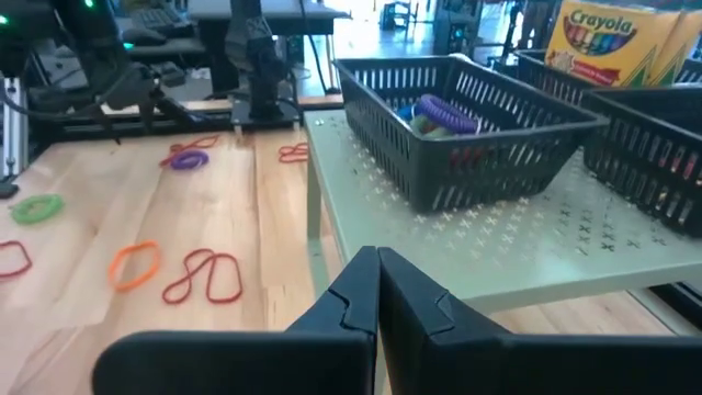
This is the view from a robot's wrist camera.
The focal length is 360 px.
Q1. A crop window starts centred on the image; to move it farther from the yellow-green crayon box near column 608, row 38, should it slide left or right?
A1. left

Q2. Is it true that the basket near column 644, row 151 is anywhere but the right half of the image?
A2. no

